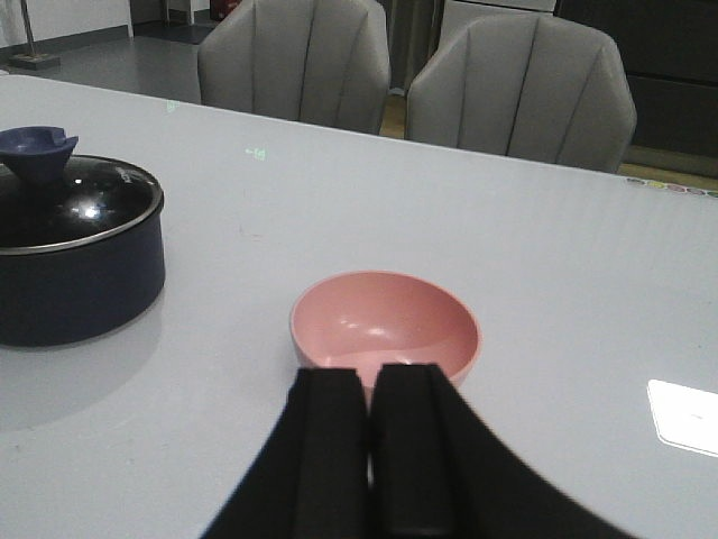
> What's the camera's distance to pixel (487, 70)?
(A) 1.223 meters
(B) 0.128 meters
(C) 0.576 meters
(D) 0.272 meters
(A)
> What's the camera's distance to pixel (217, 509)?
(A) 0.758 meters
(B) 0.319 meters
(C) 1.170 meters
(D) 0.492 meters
(B)
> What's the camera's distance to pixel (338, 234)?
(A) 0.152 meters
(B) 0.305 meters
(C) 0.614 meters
(C)
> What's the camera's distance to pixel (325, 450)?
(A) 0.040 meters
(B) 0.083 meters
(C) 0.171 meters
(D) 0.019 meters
(B)
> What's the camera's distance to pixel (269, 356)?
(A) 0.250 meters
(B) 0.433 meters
(B)
